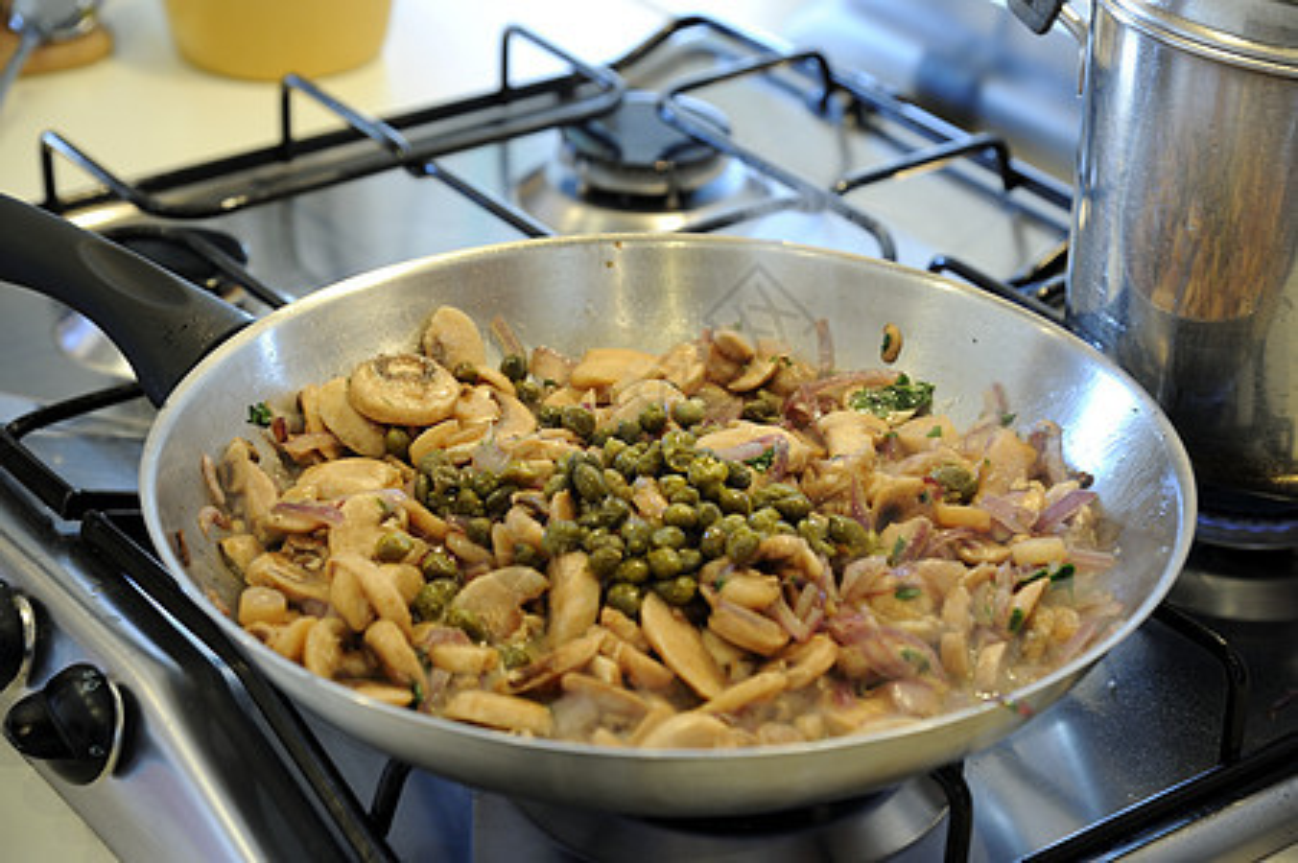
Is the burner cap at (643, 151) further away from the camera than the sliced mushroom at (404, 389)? Yes
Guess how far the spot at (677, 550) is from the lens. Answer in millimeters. Around 688 millimeters
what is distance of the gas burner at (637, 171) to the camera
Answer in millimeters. Around 975 millimeters
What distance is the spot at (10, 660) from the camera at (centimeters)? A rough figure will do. Around 72 centimeters
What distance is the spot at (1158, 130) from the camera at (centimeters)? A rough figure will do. Around 75 centimeters
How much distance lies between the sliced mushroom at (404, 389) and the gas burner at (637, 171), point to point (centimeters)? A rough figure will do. Around 23 centimeters
